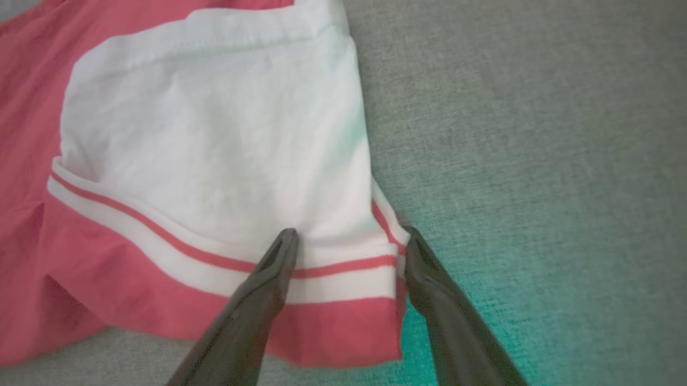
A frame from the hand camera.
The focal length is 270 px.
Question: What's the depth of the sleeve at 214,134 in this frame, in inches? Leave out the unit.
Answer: 4.2

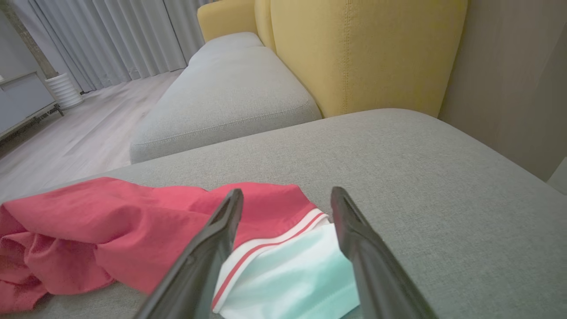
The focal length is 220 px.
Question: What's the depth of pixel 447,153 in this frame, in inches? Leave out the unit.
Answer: 11.6

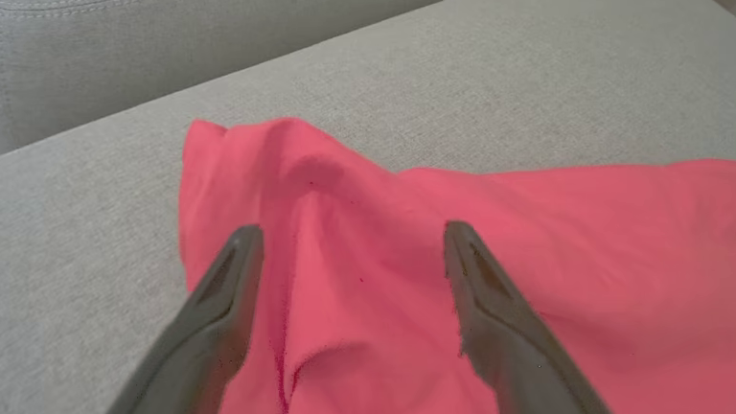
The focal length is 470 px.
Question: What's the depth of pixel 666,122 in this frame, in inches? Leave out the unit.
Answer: 14.7

